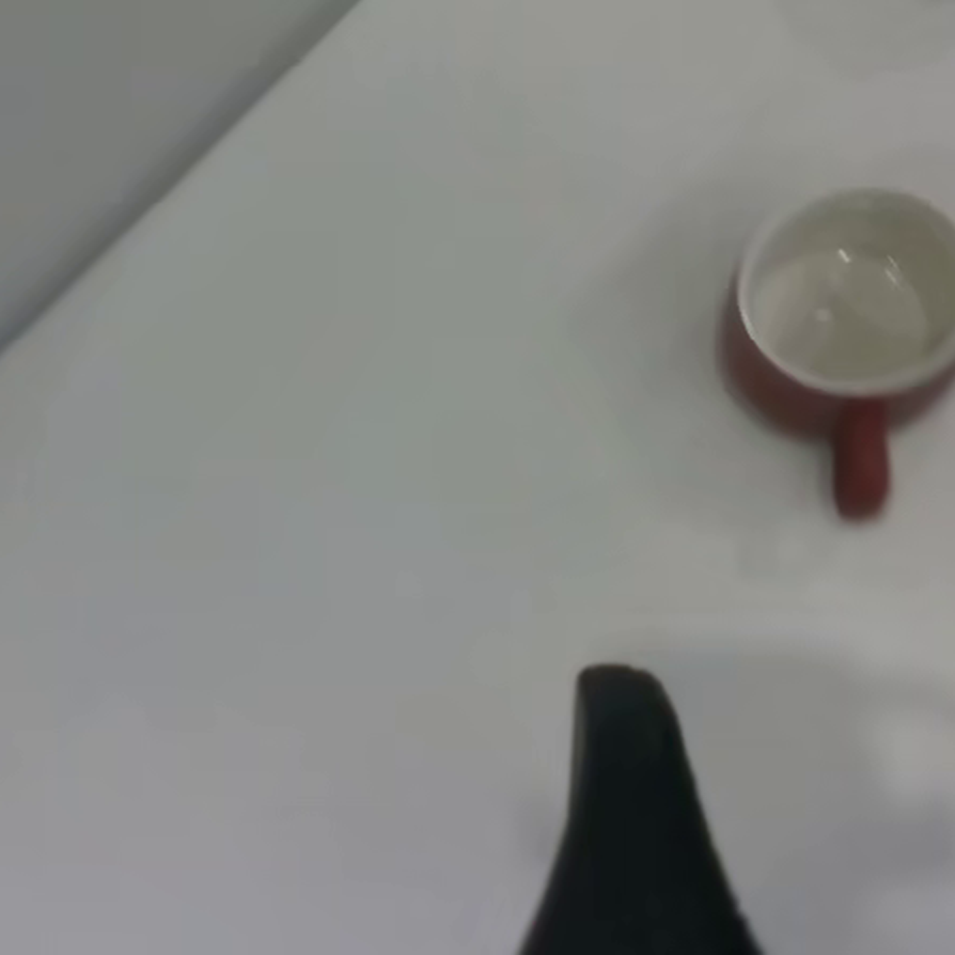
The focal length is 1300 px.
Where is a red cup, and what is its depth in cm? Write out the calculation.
Position in the image: (853, 323)
Endpoints: (786, 426), (915, 197)
Span in pixels = sqrt((915 - 786)**2 + (426 - 197)**2) = 263 px
Physical span ~ 9.8 cm
Distance = focal length * physical span / span in pixels = 1300 * 9.8 / 263 = 48.4 cm
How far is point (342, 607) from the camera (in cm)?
58.1
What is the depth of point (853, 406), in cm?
48.1
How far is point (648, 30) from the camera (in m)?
0.590
